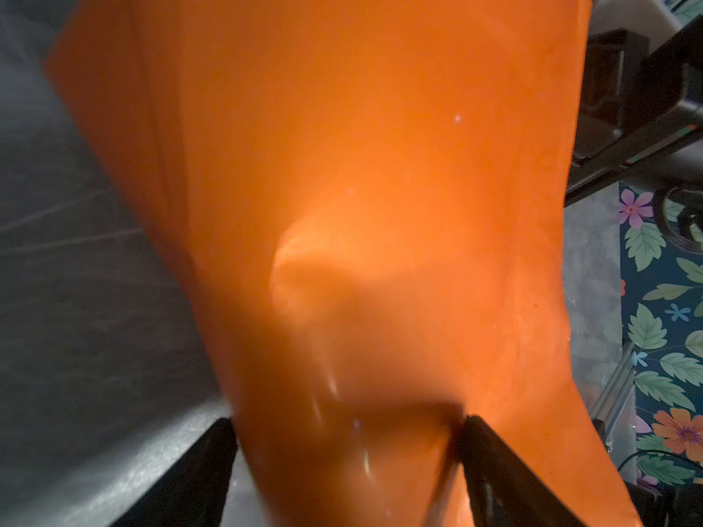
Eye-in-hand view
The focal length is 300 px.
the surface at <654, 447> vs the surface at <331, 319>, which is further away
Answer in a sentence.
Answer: Measured from the camera, the farther of the surface at <654, 447> and the surface at <331, 319> is the surface at <654, 447>.
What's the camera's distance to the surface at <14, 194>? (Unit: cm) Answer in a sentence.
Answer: From where the picture was taken, the surface at <14, 194> is about 8.3 cm away.
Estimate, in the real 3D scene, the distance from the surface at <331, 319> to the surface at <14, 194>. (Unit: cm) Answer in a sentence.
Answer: The Euclidean distance from the surface at <331, 319> to the surface at <14, 194> measures 9.9 cm.
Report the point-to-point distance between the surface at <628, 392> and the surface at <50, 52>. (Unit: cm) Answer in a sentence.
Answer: Between the surface at <628, 392> and the surface at <50, 52>, the distance is 77.4 cm.
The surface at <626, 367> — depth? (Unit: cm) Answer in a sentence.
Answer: From the viewpoint of this photo, the surface at <626, 367> is 51.9 cm away.
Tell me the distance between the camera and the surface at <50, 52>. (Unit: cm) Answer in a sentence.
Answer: The camera sees the surface at <50, 52> at a depth of 8.5 cm.
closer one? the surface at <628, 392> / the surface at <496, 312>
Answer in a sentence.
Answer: Between the surface at <496, 312> and the surface at <628, 392>, the nearer to the camera turns out to be the surface at <496, 312>.
